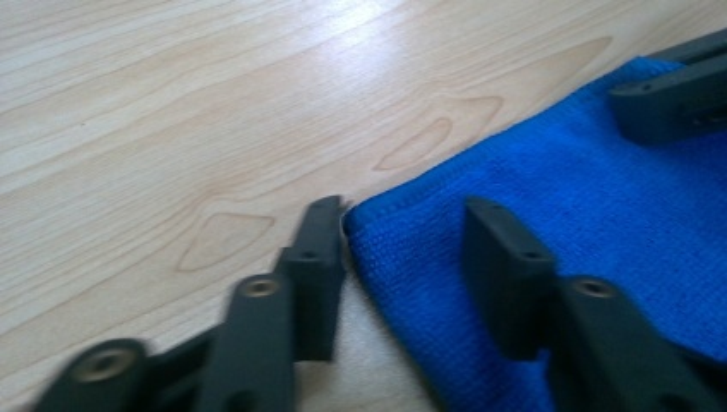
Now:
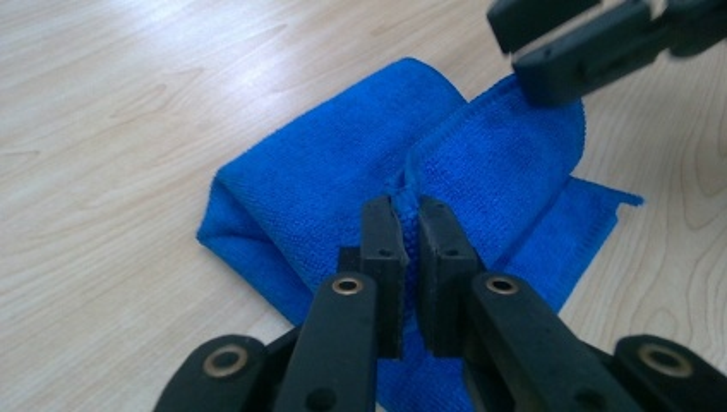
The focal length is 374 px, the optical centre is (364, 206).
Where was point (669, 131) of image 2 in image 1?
out of view
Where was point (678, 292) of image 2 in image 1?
out of view
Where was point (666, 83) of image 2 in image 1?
out of view
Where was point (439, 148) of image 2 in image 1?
moved
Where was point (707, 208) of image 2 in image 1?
out of view
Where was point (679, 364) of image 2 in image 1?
on the gripper
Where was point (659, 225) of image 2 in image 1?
out of view
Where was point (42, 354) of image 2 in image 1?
out of view
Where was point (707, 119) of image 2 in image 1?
out of view
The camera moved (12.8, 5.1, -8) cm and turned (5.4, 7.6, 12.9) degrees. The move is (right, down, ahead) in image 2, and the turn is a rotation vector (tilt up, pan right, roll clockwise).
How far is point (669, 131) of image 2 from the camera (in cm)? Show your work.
In image 1: out of view, so can't triangulate
Estimated depth: about 22.7 cm
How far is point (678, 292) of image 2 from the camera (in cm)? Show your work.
In image 1: out of view, so can't triangulate
Estimated depth: about 16.6 cm
